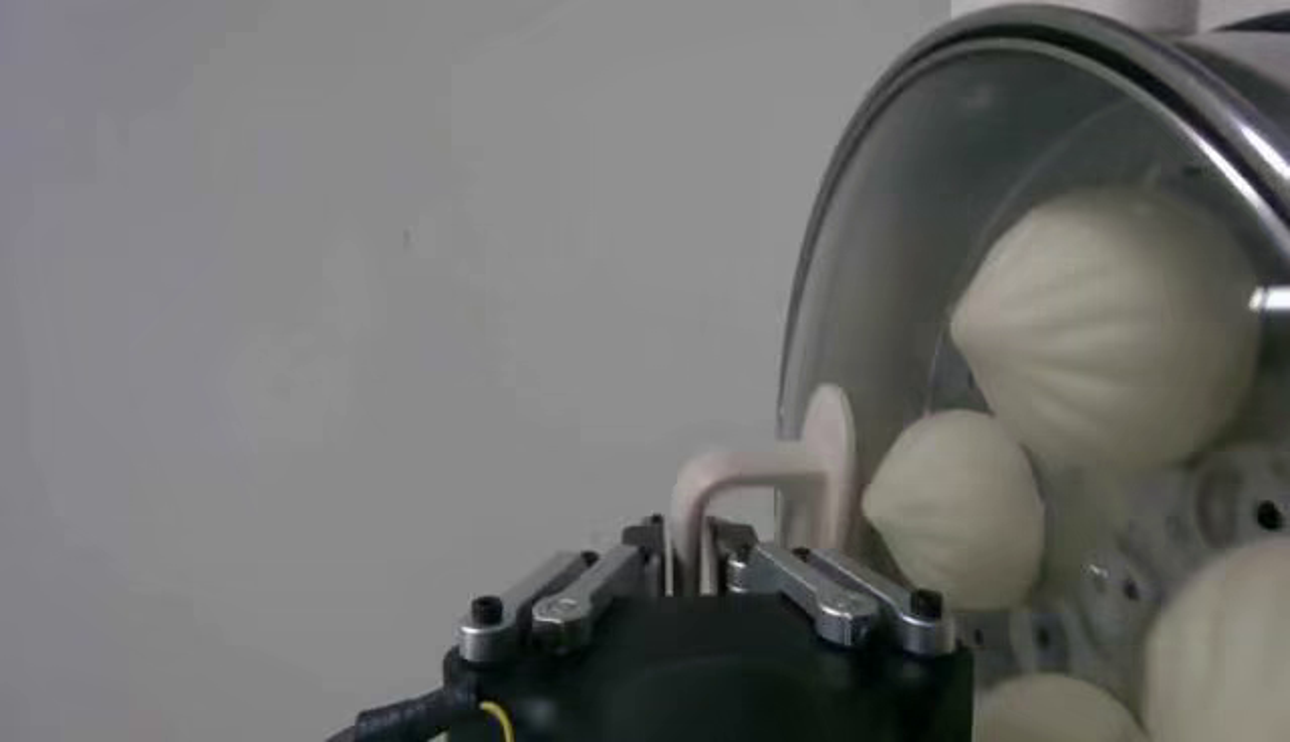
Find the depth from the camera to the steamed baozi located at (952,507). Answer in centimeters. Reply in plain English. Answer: Relative to the camera, the steamed baozi located at (952,507) sits at a depth of 23.5 cm.
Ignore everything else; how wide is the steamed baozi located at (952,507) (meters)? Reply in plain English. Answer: For the steamed baozi located at (952,507), the width is 0.061 m.
